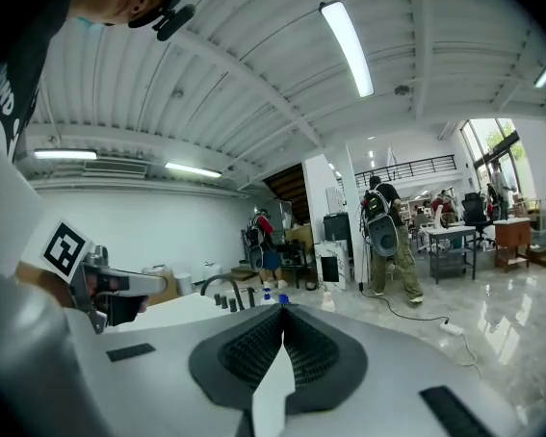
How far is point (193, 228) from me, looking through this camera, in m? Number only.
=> 3.55
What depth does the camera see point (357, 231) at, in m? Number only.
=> 2.24
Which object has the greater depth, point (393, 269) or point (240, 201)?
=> point (240, 201)
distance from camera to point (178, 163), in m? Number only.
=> 2.29
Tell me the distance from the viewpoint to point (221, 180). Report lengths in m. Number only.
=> 3.88
